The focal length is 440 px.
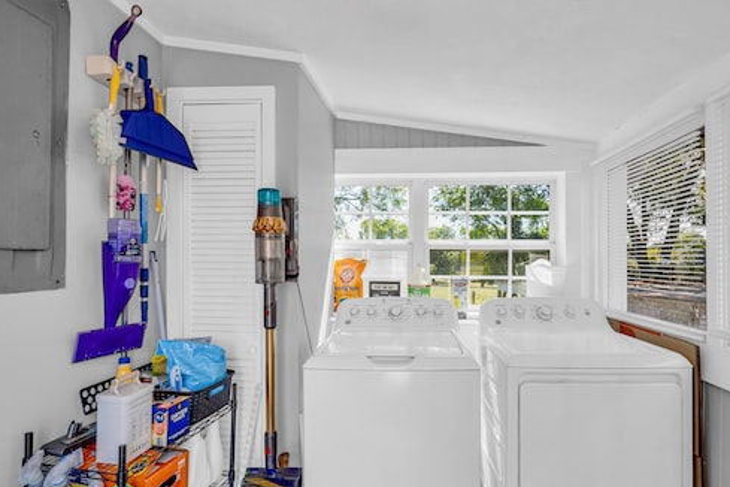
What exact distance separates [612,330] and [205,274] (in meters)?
2.10

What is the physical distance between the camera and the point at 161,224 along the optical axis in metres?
2.14

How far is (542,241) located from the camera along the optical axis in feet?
10.4

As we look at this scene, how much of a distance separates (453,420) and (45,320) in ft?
4.86

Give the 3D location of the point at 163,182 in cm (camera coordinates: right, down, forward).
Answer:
(-96, -29, 217)

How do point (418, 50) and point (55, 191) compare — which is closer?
point (55, 191)

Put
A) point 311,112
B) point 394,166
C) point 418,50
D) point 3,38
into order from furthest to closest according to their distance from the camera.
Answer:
1. point 394,166
2. point 311,112
3. point 418,50
4. point 3,38

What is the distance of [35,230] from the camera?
4.91 ft

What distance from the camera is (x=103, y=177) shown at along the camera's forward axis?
1.82 metres

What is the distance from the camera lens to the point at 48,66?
1.57m

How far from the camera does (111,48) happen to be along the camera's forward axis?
1.82 metres

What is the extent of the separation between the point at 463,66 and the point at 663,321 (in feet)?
5.19

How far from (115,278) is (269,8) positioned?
1.26 meters

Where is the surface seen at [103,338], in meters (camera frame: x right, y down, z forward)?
(-1.01, 0.37, 1.76)

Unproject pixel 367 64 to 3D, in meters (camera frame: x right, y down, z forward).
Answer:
(0.02, -0.92, 2.31)

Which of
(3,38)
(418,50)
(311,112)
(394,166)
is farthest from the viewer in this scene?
(394,166)

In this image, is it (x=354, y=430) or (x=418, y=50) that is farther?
(x=418, y=50)

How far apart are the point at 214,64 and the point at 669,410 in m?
2.51

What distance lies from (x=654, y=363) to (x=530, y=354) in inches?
18.0

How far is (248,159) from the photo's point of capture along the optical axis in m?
2.22

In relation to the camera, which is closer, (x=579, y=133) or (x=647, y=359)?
(x=647, y=359)

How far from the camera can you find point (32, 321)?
1.50 m

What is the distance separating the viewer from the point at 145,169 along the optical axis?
2.02 m
